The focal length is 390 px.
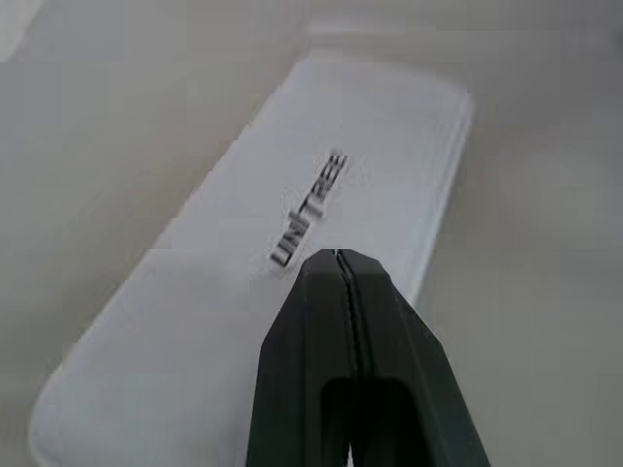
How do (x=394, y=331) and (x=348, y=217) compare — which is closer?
(x=394, y=331)

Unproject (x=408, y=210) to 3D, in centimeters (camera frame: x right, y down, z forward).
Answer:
(3.0, -0.8, 11.9)

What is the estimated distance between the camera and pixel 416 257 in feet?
0.369

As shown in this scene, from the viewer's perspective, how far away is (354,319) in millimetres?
64

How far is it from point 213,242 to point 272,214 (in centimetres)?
1.9

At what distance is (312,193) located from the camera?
120mm

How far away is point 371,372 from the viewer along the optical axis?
0.057 m

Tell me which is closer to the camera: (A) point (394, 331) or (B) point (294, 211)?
(A) point (394, 331)

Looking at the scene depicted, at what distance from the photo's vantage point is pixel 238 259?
0.364ft

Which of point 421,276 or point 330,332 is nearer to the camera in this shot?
point 330,332

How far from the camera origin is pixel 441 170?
129mm

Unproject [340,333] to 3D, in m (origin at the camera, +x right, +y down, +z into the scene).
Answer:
(0.005, 0.016, 0.061)

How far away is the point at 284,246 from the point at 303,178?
0.083 ft

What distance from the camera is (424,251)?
0.115 m

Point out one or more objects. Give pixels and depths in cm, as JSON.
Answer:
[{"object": "dark lettering", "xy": [309, 207], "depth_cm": 11.7}]

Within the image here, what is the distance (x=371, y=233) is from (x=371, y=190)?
0.051ft

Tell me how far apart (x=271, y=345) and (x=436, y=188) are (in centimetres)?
8.5

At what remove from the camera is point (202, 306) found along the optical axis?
10.4 cm
